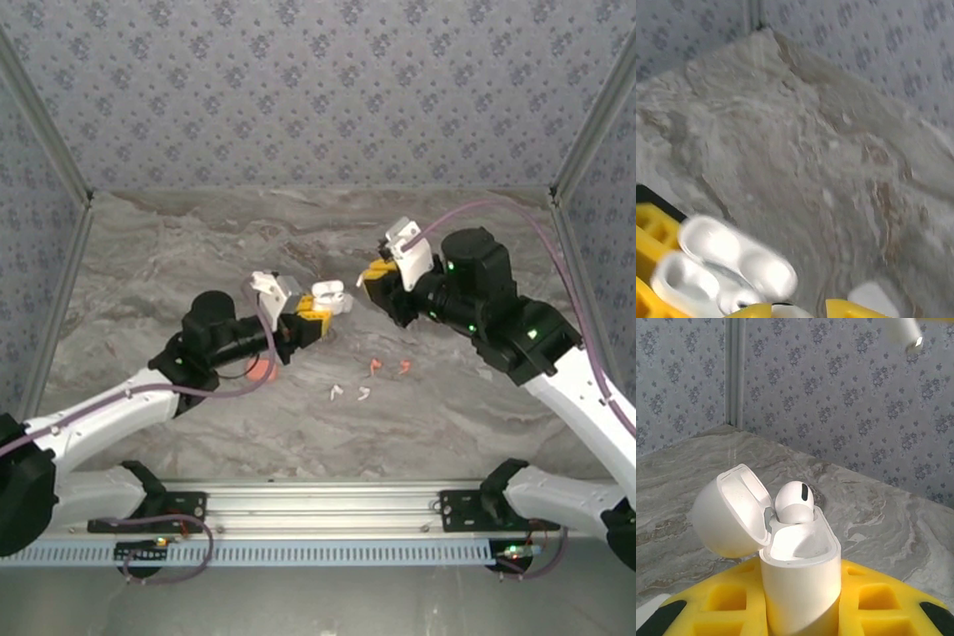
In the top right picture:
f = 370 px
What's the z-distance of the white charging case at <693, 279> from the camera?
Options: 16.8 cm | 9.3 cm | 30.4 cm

16.8 cm

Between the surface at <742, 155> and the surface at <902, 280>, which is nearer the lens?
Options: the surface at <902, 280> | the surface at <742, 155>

the surface at <902, 280>

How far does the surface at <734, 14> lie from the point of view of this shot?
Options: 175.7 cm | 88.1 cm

88.1 cm

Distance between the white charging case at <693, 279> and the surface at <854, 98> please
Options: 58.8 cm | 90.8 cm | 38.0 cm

58.8 cm

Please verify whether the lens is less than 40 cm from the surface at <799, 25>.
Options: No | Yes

No

